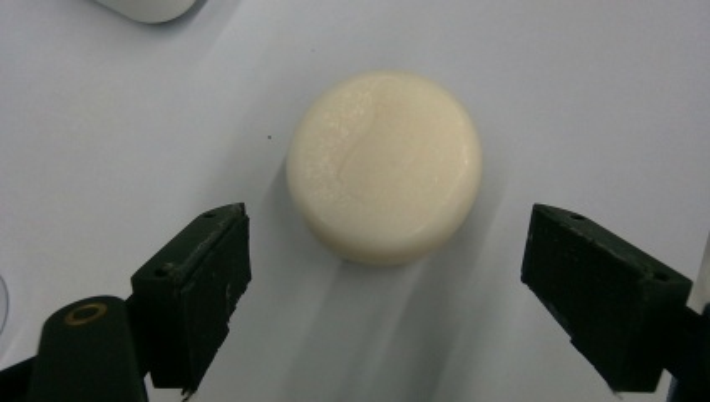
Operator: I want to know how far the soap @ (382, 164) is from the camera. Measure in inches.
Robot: roughly 4.5 in
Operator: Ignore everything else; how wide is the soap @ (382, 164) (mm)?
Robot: roughly 62 mm
